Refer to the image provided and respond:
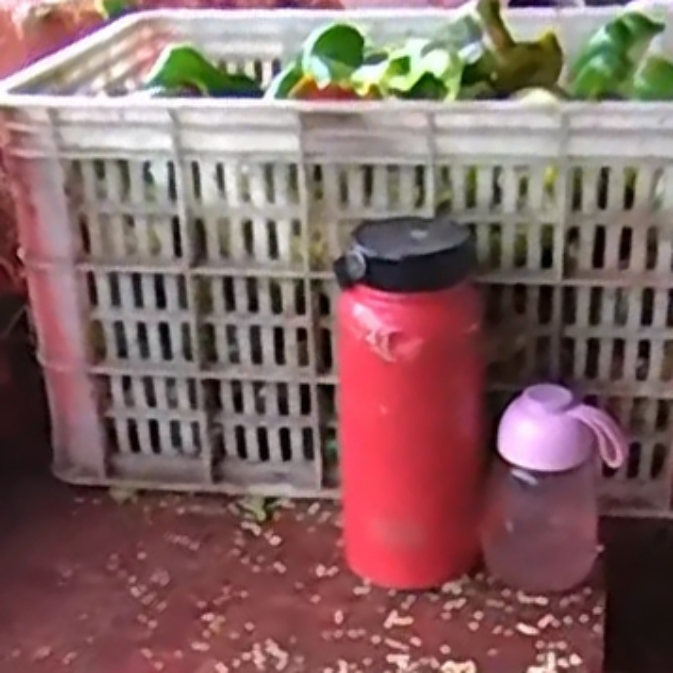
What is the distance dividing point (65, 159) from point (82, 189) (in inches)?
0.86

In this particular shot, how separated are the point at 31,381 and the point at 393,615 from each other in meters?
0.341

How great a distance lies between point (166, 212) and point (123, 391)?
142mm

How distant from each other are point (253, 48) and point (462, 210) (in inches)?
15.09

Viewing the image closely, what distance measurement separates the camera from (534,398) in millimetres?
737

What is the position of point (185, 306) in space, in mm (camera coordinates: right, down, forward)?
(-102, -20, 822)

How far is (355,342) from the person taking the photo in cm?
72.1

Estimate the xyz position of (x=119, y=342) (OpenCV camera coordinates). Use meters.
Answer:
(-0.150, 0.004, 0.842)

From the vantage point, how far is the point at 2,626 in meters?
0.751

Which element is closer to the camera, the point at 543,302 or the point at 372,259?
the point at 372,259

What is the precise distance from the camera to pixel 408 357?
69.4 centimetres

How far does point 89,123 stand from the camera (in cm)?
77.9

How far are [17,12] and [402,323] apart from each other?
82.7 centimetres

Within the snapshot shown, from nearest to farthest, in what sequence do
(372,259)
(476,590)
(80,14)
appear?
(372,259) < (476,590) < (80,14)

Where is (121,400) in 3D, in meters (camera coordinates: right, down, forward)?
(-0.153, 0.046, 0.865)

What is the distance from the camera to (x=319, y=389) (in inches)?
32.77

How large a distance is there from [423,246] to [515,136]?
0.092 meters

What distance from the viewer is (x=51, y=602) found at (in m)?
0.771

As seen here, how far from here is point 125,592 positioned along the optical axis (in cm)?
77.4

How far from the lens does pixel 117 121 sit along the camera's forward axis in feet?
2.541

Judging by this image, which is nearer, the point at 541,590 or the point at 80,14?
the point at 541,590

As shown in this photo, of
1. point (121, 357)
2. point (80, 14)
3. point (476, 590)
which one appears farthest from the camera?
point (80, 14)
